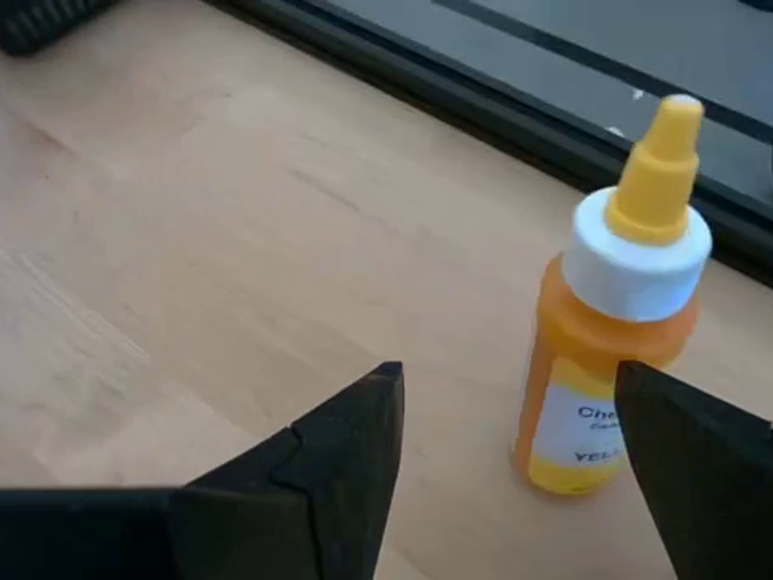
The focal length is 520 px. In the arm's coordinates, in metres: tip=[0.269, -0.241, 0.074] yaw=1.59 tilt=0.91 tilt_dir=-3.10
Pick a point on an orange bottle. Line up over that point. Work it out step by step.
Orange bottle: at (619, 306)
Going straight down, the gripper lands at: (499, 465)
Error right in the image: about 0.022 m
Error up in the image: about 0.010 m
Image right, in the arm's axes = (cos(yaw), sin(yaw)) = (cos(1.59), sin(1.59)) = (-0.019, 1.000)
Image up, in the arm's axes = (-sin(yaw), cos(yaw)) = (-1.000, -0.019)
Move = error right * image right + error up * image up = 0.022 * (-0.019, 1.000) + 0.010 * (-1.000, -0.019) = (-0.010, 0.022) m
Target = tip + move = (0.269, -0.241) + (-0.010, 0.022) = (0.259, -0.219) m
Length of the move = sqrt((-0.010)^2 + 0.022^2) = 0.024 m
Lined up before the move (within 0.02 m)? 0.024 >= 0.02, so no
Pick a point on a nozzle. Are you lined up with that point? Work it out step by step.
Nozzle: at (646, 210)
Going straight down, the gripper lands at: (499, 465)
Error right in the image: about 0.025 m
Error up in the image: about 0.022 m
Image right, in the arm's axes = (cos(yaw), sin(yaw)) = (cos(1.59), sin(1.59)) = (-0.019, 1.000)
Image up, in the arm's axes = (-sin(yaw), cos(yaw)) = (-1.000, -0.019)
Move = error right * image right + error up * image up = 0.025 * (-0.019, 1.000) + 0.022 * (-1.000, -0.019) = (-0.022, 0.025) m
Target = tip + move = (0.269, -0.241) + (-0.022, 0.025) = (0.247, -0.216) m
Length of the move = sqrt((-0.022)^2 + 0.025^2) = 0.033 m
Lined up (within 0.02 m)? 0.033 >= 0.02, so no
